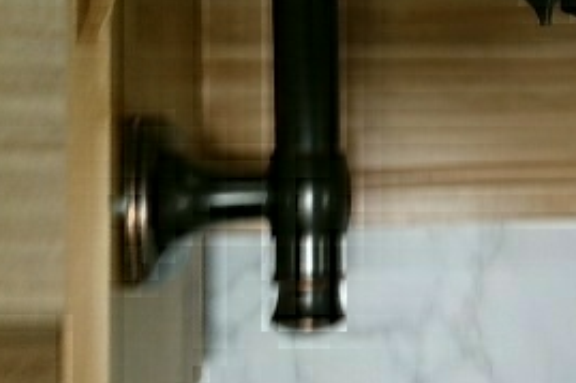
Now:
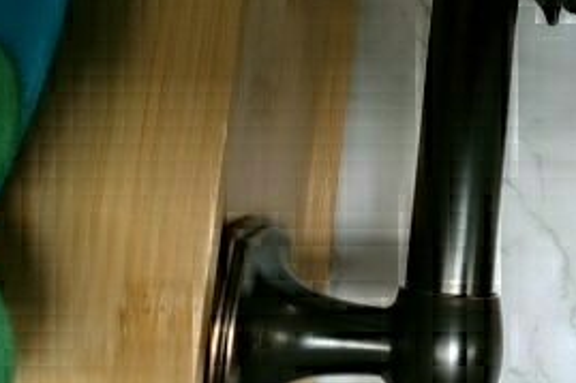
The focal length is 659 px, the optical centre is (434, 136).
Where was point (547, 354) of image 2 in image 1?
out of view
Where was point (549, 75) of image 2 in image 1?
out of view
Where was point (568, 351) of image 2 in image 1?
out of view
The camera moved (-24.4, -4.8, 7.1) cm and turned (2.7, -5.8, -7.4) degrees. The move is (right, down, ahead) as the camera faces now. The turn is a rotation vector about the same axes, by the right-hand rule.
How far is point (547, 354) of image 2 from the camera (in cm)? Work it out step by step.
Same point in image 1: out of view, so can't triangulate
Depth by eye ≈ 22.3 cm
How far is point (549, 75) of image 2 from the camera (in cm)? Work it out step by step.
Same point in image 1: out of view, so can't triangulate
Depth by eye ≈ 22.9 cm
